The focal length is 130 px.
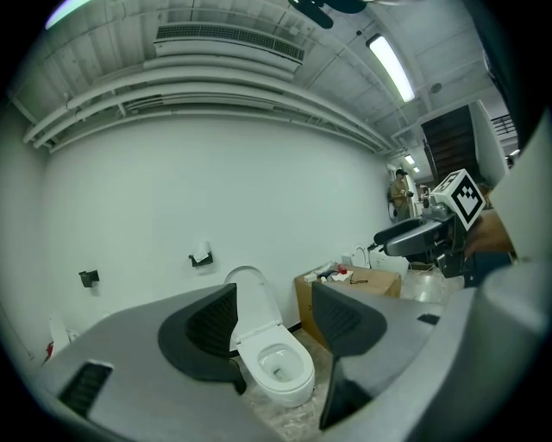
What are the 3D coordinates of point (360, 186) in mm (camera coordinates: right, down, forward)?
(1545, -635, 2108)

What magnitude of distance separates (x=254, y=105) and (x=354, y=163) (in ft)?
6.42

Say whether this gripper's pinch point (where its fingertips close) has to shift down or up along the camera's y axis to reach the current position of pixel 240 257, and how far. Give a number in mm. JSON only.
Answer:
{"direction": "down", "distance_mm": 270}

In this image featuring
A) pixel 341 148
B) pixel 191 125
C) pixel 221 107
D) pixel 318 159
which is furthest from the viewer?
pixel 341 148

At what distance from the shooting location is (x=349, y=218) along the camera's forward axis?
6.030 ft

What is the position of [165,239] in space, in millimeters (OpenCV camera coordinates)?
(-895, 147, 866)

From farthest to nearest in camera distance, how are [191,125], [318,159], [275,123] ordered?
[318,159] > [275,123] > [191,125]

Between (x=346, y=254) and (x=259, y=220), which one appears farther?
(x=346, y=254)

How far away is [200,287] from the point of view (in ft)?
3.10

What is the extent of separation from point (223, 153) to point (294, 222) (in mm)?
1012

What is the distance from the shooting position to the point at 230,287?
8.8cm

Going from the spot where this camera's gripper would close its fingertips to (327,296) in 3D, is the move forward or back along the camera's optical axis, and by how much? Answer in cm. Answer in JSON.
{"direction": "back", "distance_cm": 3.9}

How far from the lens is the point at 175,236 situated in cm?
90.5

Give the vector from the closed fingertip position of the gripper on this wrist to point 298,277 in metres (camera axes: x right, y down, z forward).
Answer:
(0.236, 0.542, 1.197)

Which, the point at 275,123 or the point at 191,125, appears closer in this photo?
the point at 191,125

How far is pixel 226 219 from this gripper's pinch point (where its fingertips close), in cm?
108.5

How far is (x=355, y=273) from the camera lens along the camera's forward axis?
3.629 ft

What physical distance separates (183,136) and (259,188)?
92.8 centimetres

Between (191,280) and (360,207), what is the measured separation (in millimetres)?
2525

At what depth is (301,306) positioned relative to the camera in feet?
4.06

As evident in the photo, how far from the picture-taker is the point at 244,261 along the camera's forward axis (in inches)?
44.42

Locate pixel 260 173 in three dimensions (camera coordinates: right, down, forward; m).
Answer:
(-0.161, -0.495, 1.281)

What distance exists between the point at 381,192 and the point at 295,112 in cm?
264.6

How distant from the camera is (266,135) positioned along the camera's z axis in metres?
1.37

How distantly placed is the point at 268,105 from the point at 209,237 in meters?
1.65

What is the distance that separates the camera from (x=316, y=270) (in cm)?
133.9

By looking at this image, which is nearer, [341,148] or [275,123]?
[275,123]
